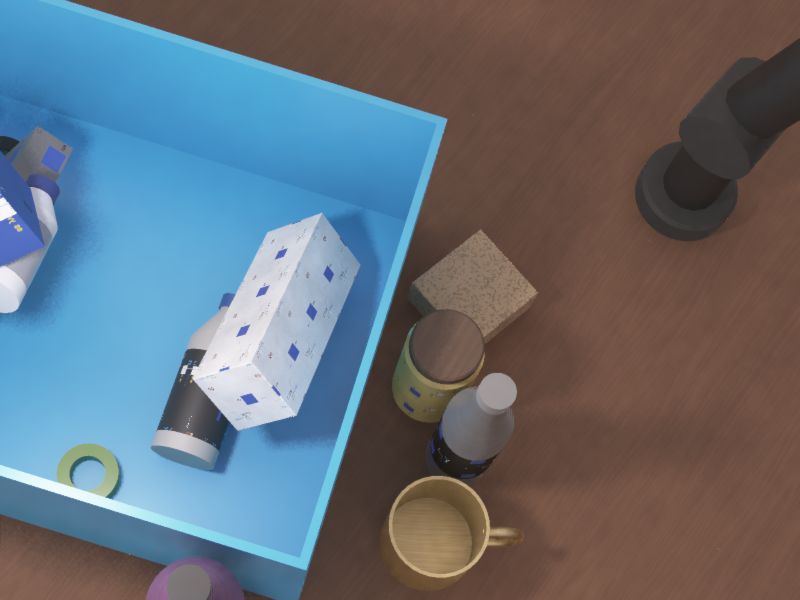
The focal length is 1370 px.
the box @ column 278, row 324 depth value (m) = 1.2
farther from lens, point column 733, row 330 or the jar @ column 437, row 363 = point column 733, row 330
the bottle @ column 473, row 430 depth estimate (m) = 1.1
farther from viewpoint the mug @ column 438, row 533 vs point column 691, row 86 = point column 691, row 86
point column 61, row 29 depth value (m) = 1.2
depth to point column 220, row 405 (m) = 1.2
